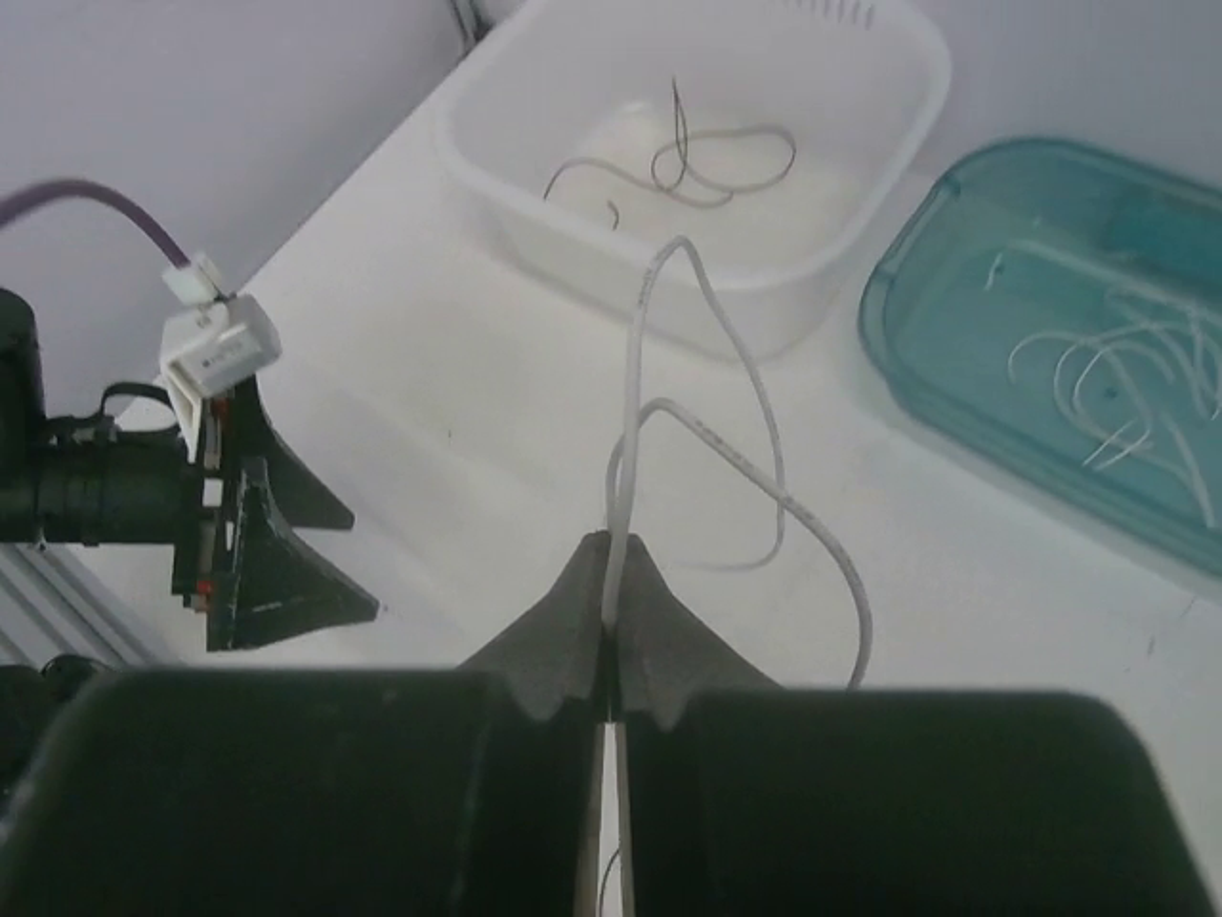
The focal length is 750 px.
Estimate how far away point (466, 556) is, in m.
0.581
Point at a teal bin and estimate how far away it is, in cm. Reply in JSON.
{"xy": [917, 306], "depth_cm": 60.1}
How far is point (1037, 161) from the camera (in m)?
0.563
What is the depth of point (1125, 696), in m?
0.479
